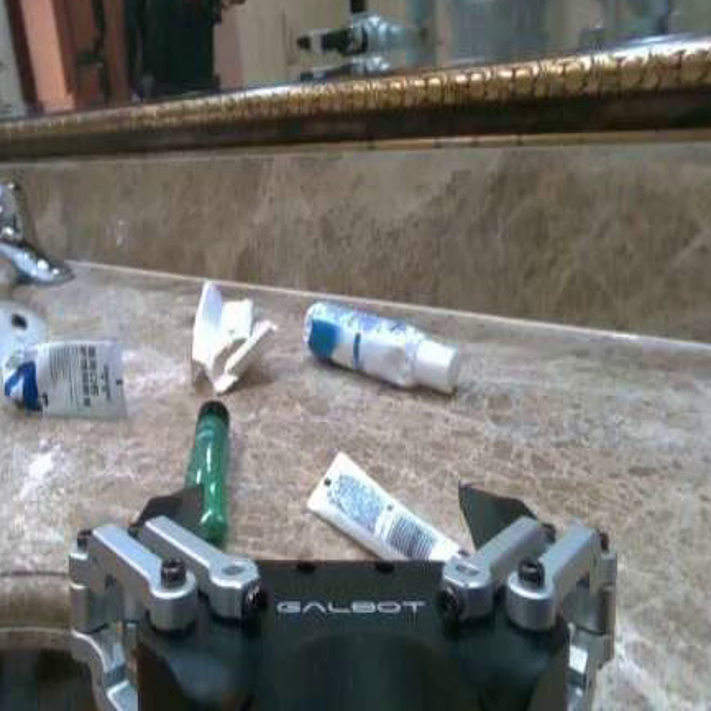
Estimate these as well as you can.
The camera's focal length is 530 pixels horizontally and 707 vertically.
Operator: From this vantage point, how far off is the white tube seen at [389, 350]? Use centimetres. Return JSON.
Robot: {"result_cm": 42.7}
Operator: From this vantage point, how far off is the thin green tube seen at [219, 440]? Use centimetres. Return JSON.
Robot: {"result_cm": 36.9}
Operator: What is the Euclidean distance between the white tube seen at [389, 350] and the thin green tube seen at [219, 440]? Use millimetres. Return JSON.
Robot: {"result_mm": 147}
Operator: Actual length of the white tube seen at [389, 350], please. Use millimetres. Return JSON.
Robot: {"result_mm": 138}
